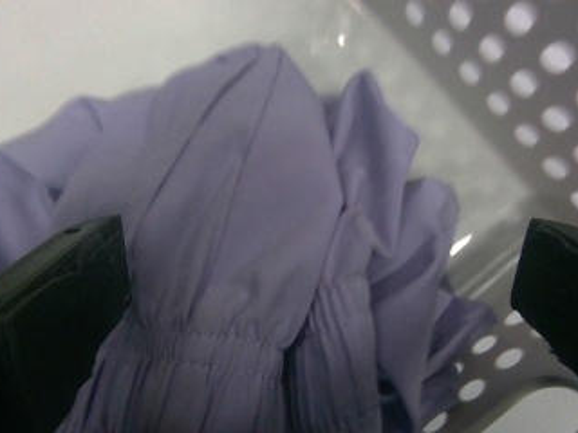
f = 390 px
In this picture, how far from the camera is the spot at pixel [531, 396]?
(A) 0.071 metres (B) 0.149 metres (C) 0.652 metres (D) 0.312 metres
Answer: B
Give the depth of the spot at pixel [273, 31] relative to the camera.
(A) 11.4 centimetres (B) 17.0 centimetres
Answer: B
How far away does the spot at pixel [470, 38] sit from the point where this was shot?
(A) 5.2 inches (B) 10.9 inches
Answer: A
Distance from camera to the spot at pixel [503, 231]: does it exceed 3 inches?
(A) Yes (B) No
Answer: A
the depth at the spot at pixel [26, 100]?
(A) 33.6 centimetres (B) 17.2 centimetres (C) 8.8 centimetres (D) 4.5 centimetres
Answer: B
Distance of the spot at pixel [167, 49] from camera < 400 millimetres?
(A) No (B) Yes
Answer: B
